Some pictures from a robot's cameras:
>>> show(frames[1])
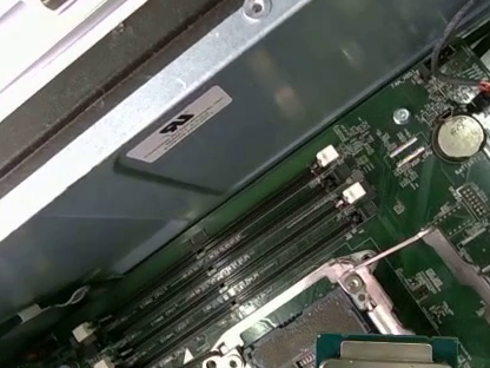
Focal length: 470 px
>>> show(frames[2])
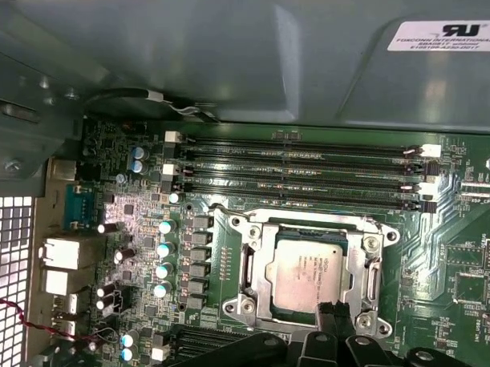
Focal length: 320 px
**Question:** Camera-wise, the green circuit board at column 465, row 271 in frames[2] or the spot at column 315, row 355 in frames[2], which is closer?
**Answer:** the spot at column 315, row 355 in frames[2]

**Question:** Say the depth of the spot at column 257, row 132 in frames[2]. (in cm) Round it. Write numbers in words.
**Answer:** twenty centimetres

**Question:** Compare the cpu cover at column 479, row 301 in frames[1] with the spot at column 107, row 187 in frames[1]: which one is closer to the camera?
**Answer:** the spot at column 107, row 187 in frames[1]

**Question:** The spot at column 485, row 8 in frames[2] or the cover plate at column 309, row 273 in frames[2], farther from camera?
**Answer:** the cover plate at column 309, row 273 in frames[2]

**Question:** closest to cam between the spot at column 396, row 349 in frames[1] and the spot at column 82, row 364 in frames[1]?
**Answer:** the spot at column 396, row 349 in frames[1]

